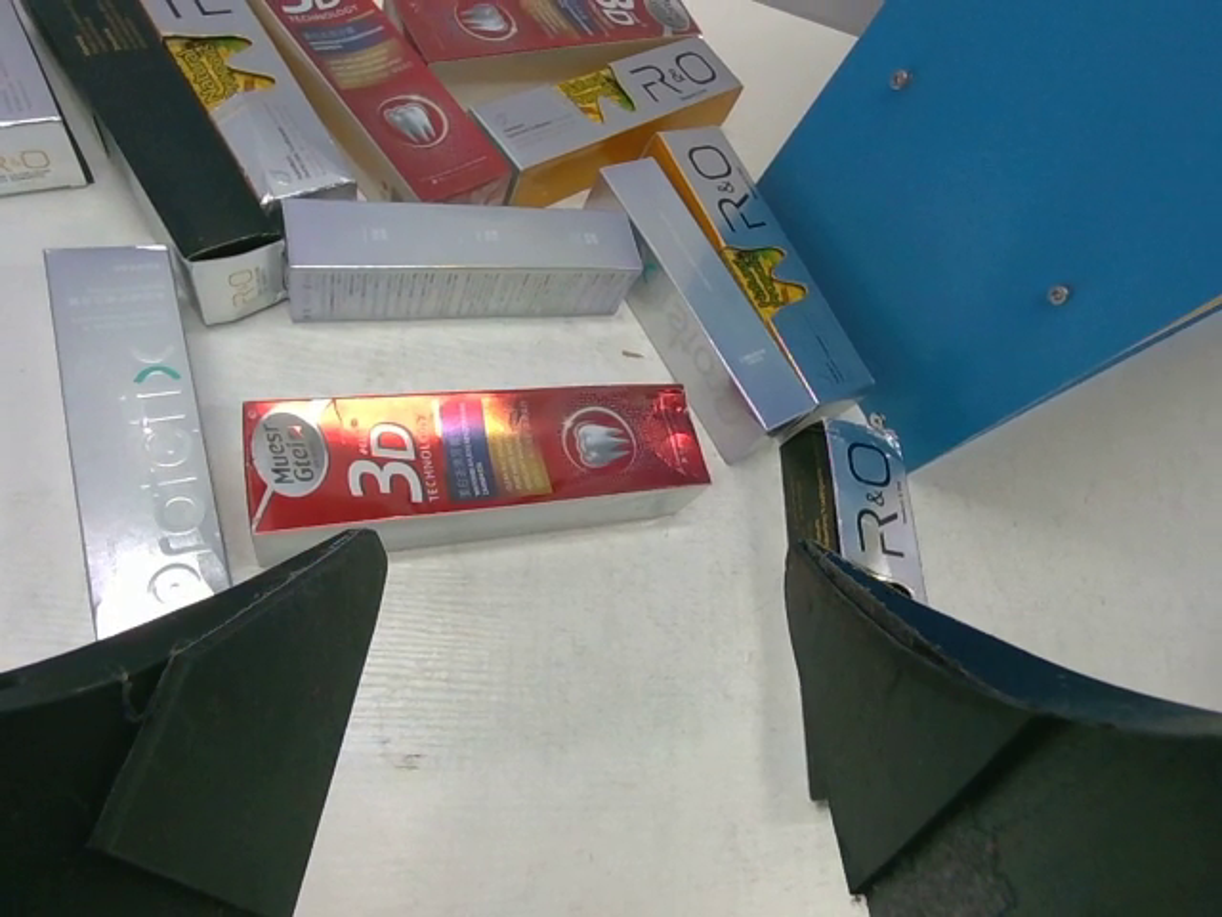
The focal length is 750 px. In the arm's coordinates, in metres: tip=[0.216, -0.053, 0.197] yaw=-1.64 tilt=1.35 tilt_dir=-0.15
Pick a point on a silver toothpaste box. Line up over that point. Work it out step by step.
Silver toothpaste box: at (146, 507)
Spot straight below the gripper: (447, 691)
Offset right in the picture ≈ -0.118 m
Offset up in the picture ≈ 0.050 m
Picture right, in the arm's axes = (cos(yaw), sin(yaw)) = (cos(-1.64), sin(-1.64)) = (-0.069, -0.998)
Picture up, in the arm's axes = (-sin(yaw), cos(yaw)) = (0.998, -0.069)
Move = offset right × picture right + offset up × picture up = -0.118 × (-0.069, -0.998) + 0.050 × (0.998, -0.069) = (0.058, 0.114) m
New position = tip + move = (0.216, -0.053) + (0.058, 0.114) = (0.274, 0.061) m
Distance to move = √(0.058² + 0.114²) = 0.128 m
Lined up already (within 0.02 m)? 0.128 ≥ 0.02, so no
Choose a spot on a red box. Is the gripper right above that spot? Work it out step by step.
Red box: at (443, 467)
Spot straight below the gripper: (447, 691)
Offset right in the picture ≈ -0.015 m
Offset up in the picture ≈ 0.082 m
Picture right, in the arm's axes = (cos(yaw), sin(yaw)) = (cos(-1.64), sin(-1.64)) = (-0.069, -0.998)
Picture up, in the arm's axes = (-sin(yaw), cos(yaw)) = (0.998, -0.069)
Move = offset right × picture right + offset up × picture up = -0.015 × (-0.069, -0.998) + 0.082 × (0.998, -0.069) = (0.083, 0.009) m
New position = tip + move = (0.216, -0.053) + (0.083, 0.009) = (0.299, -0.044) m
Distance to move = √(0.083² + 0.009²) = 0.083 m
Lined up (within 0.02 m)? 0.083 ≥ 0.02, so no
